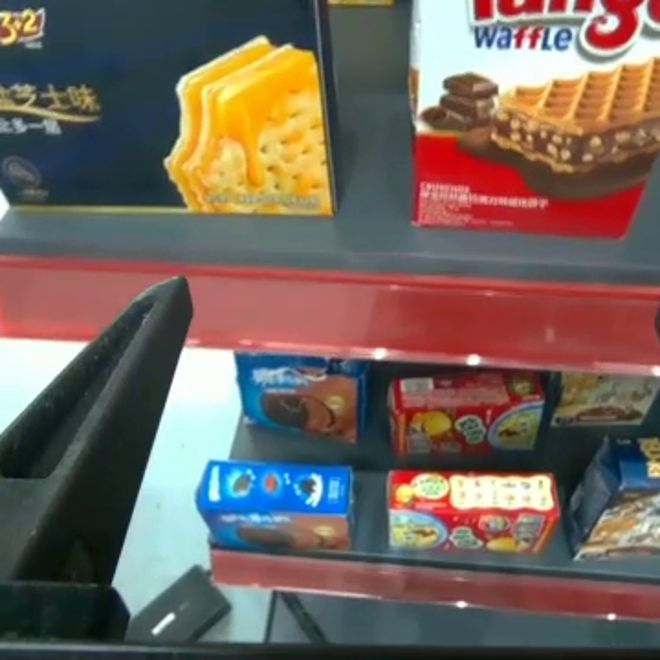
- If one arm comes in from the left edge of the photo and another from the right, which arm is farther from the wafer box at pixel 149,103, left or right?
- Right.
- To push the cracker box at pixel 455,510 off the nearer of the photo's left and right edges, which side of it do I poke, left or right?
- Left.
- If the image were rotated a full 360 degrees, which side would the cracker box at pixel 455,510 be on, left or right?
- Right.
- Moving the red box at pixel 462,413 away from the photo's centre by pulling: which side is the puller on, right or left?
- Right.
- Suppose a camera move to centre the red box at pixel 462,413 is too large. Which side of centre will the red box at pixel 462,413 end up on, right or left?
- Left.
